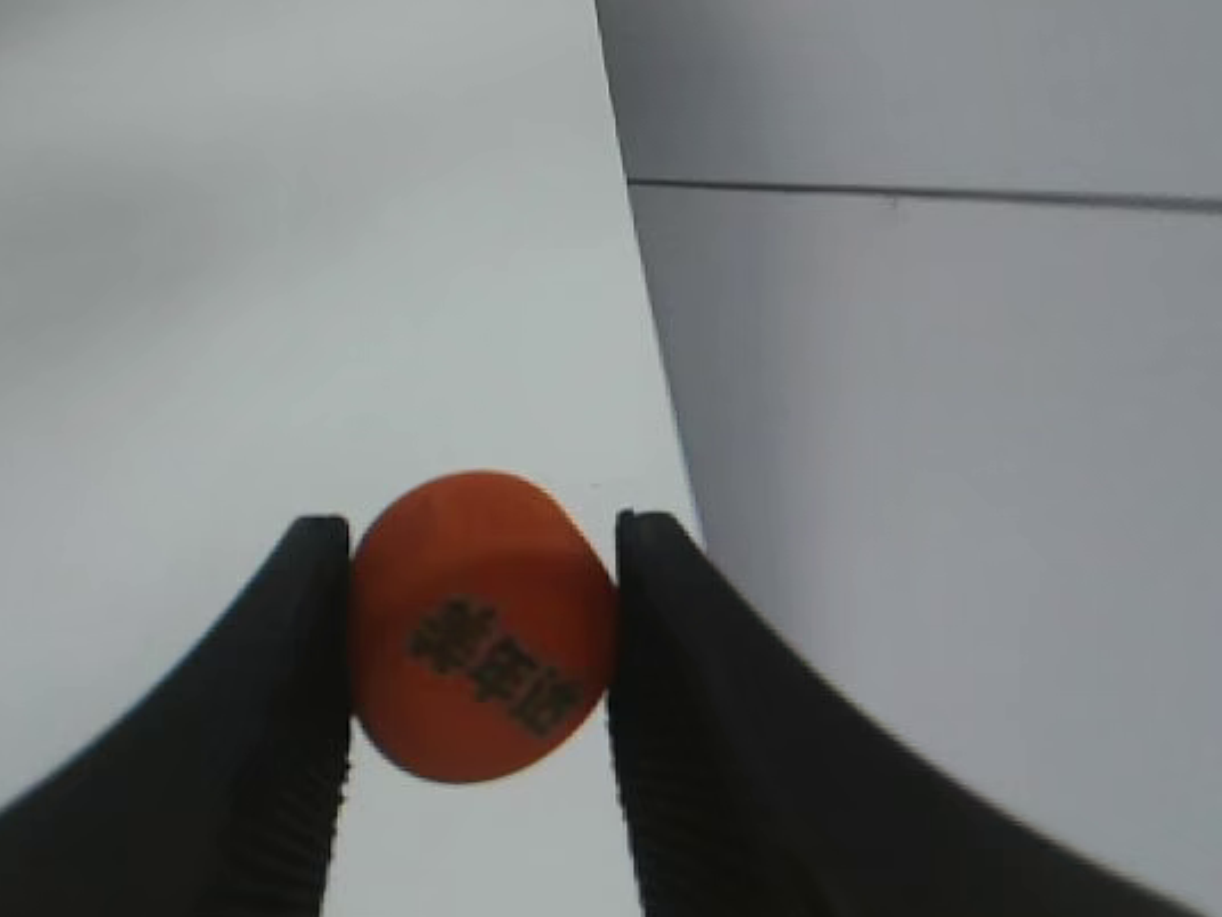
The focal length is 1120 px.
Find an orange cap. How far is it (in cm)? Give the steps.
Location: (482, 628)
Edges: (352, 627), (616, 627)
Size in the image = 616 − 352 = 264 px
Physical size ≈ 2.4 cm
Depth = focal length × physical size / size in the image = 1120 × 2.4 / 264 = 10.2 cm
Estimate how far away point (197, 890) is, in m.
0.061
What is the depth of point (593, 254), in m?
0.548
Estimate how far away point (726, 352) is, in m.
0.634
